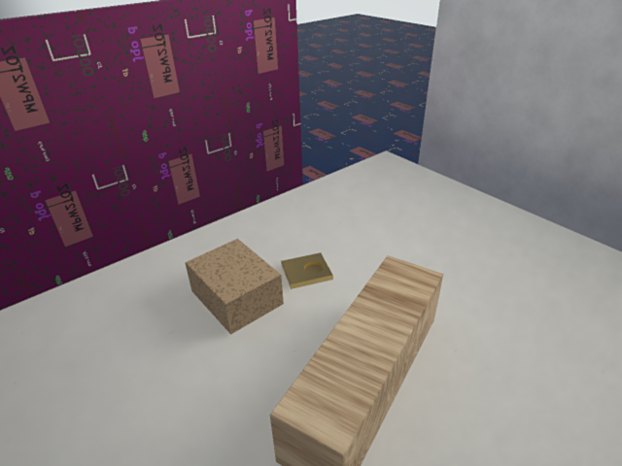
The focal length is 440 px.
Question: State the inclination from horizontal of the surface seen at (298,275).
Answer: 1 deg

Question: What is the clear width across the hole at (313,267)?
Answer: 2.7 cm

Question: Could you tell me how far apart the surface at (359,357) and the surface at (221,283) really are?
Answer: 20.2 cm

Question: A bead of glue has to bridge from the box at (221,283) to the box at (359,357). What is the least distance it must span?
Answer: 10.8 cm

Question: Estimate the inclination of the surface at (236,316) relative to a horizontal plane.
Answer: 90 deg

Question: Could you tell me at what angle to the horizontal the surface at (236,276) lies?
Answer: 0 deg

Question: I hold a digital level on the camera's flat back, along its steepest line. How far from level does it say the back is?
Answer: 55 deg

